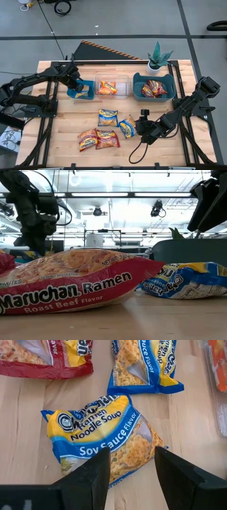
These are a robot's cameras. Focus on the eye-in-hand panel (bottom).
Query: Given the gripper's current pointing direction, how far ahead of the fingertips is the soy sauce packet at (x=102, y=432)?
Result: 5.4 cm
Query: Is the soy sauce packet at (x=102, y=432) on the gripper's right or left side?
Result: left
